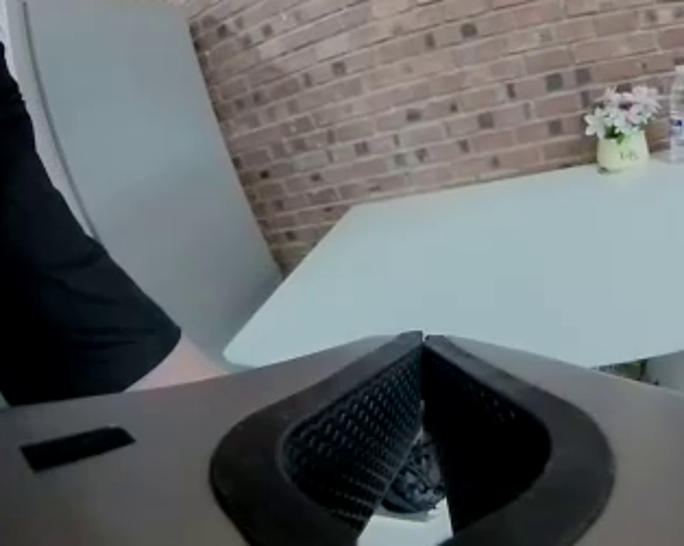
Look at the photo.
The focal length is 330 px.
Q1. The point at x=203, y=142 or the point at x=578, y=351: which one is nearer the camera? Reply in plain English.
A1. Looks like the point at x=578, y=351.

Q2. At what distance from the camera does the point at x=462, y=55 appear? Reply in plain English.
A2. 0.627 meters.

Q3. Does the photo show a flower pot?
A3. yes

